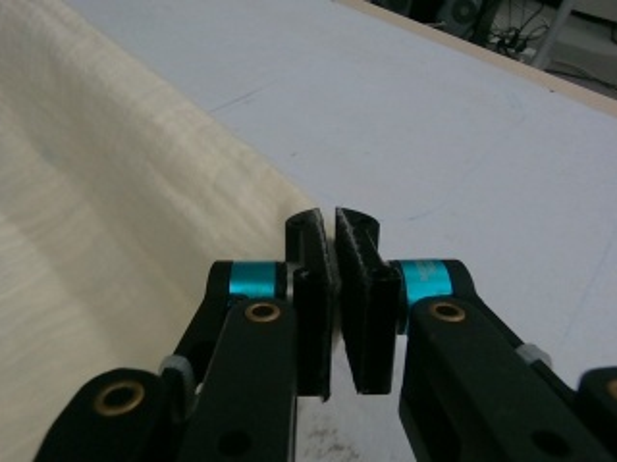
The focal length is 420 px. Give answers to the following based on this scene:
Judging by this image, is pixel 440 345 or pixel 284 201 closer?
pixel 440 345

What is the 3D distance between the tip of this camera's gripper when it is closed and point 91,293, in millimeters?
95

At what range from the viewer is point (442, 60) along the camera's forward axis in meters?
0.315

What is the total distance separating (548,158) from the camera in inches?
9.67

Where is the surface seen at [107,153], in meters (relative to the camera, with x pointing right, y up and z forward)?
(-0.083, 0.032, 0.167)

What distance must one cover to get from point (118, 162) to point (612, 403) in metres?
0.164

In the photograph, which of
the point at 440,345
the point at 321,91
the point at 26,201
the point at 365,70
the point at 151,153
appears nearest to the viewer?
the point at 440,345

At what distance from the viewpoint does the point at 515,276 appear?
18.5cm

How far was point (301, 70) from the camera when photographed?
0.286m

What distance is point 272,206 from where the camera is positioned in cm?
12.8

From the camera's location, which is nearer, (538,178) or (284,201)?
(284,201)

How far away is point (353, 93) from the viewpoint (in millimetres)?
272

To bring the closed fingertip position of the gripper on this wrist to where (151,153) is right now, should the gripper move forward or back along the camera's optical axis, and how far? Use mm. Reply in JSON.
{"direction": "forward", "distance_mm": 34}

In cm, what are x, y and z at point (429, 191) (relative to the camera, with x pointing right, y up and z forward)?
(6.1, 2.0, 21.5)

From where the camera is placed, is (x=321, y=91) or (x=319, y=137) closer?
(x=319, y=137)

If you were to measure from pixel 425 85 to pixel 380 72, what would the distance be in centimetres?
3.2

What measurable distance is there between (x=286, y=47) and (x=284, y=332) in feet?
0.938

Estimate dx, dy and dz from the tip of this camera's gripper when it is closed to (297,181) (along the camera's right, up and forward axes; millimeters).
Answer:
(-8, 31, 96)

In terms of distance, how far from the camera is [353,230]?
0.095 metres

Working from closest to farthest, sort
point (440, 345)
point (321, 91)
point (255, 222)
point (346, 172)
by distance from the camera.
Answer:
1. point (440, 345)
2. point (255, 222)
3. point (346, 172)
4. point (321, 91)

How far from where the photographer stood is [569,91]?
0.324 metres

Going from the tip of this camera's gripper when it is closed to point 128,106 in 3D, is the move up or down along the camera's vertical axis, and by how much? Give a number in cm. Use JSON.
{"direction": "up", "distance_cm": 5.5}

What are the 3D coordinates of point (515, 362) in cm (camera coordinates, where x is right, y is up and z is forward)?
(2.8, -1.8, 5.9)

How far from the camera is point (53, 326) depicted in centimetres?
14.5

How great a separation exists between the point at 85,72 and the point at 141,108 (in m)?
0.046

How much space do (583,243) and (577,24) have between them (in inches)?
98.96

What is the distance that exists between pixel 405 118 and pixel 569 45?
218.1cm
